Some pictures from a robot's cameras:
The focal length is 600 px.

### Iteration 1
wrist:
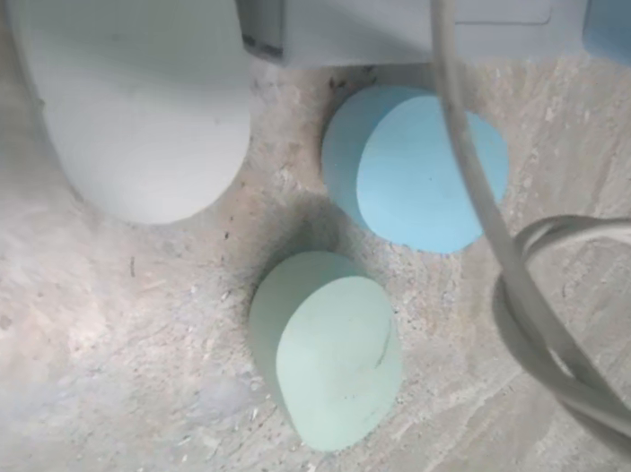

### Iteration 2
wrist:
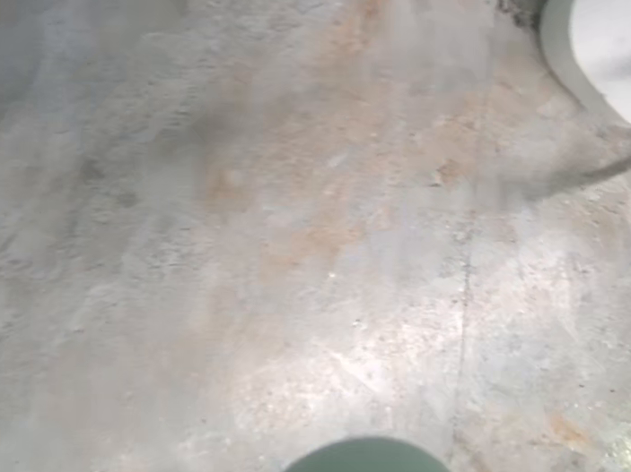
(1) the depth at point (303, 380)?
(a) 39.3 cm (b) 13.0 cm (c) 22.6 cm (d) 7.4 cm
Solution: (c) 22.6 cm
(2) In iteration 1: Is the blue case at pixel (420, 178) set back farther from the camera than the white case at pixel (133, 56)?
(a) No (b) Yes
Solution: (b) Yes
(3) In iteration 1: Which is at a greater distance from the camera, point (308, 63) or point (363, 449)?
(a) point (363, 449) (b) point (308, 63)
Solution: (a) point (363, 449)
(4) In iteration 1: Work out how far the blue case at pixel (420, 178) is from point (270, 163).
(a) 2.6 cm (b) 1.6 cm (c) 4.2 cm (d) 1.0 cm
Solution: (c) 4.2 cm
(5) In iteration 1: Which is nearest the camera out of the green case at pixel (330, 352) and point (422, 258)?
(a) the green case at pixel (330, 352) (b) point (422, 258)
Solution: (a) the green case at pixel (330, 352)
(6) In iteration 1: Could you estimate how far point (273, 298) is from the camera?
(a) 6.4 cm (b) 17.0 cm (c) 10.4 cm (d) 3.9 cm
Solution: (b) 17.0 cm
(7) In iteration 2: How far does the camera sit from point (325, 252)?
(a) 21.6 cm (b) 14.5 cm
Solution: (a) 21.6 cm
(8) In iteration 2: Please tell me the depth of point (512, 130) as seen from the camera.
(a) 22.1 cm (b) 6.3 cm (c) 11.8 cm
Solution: (a) 22.1 cm
